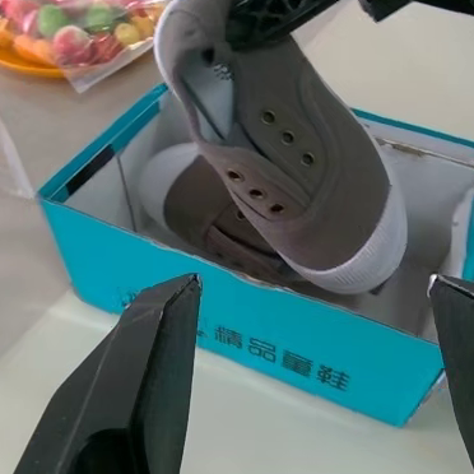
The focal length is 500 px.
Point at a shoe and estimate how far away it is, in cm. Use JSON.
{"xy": [298, 165], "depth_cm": 20.1}
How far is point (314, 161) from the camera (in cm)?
20.2
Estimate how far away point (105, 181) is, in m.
0.26
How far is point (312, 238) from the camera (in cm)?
21.6
